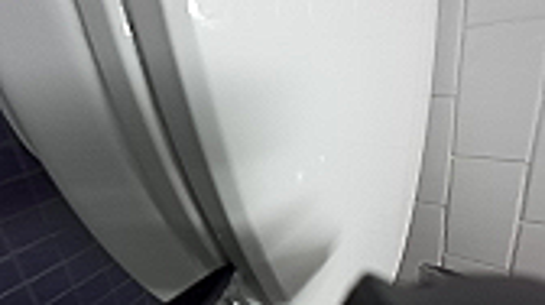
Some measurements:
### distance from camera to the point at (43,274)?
Maybe 44.7 centimetres.

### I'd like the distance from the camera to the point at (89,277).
Its depth is about 50.1 centimetres.

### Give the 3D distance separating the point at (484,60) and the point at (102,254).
Somewhere around 65.3 centimetres.

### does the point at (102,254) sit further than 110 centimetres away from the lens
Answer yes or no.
no

